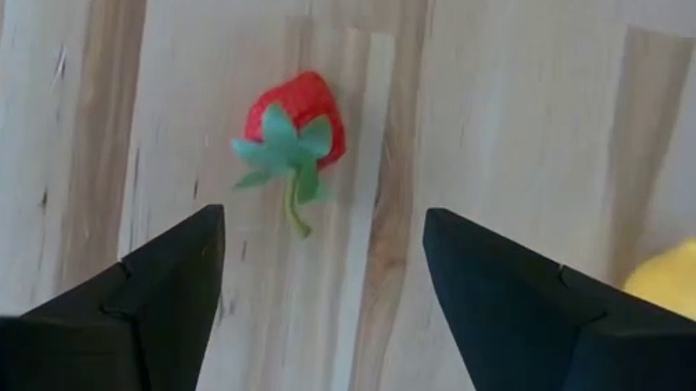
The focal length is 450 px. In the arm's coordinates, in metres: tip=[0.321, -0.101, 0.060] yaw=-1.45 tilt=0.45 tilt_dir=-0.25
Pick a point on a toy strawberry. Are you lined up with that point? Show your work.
Toy strawberry: at (292, 144)
Spot straight below the gripper: (289, 221)
Gap right in the image ≈ -0.004 m
Gap up in the image ≈ 0.025 m
Image right, in the arm's axes = (cos(yaw), sin(yaw)) = (cos(-1.45), sin(-1.45)) = (0.121, -0.993)
Image up, in the arm's axes = (-sin(yaw), cos(yaw)) = (0.993, 0.121)
Move = gap right × image right + gap up × image up = -0.004 × (0.121, -0.993) + 0.025 × (0.993, 0.121) = (0.024, 0.007) m
Goal = tip + move = (0.321, -0.101) + (0.024, 0.007) = (0.345, -0.094) m
Length of the move = √(0.024² + 0.007²) = 0.025 m
Lined up (within 0.02 m)? 0.025 ≥ 0.02, so no
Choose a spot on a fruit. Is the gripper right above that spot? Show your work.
Fruit: at (675, 279)
Spot straight below the gripper: (289, 221)
Gap right in the image ≈ 0.134 m
Gap up in the image ≈ -0.020 m
Image right, in the arm's axes = (cos(yaw), sin(yaw)) = (cos(-1.45), sin(-1.45)) = (0.121, -0.993)
Image up, in the arm's axes = (-sin(yaw), cos(yaw)) = (0.993, 0.121)
Move = gap right × image right + gap up × image up = 0.134 × (0.121, -0.993) + (-0.020) × (0.993, 0.121) = (-0.004, -0.135) m
Goal = tip + move = (0.321, -0.101) + (-0.004, -0.135) = (0.317, -0.236) m
Length of the move = √((-0.004)² + (-0.135)²) = 0.135 m
Lined up (within 0.02 m)? 0.135 ≥ 0.02, so no
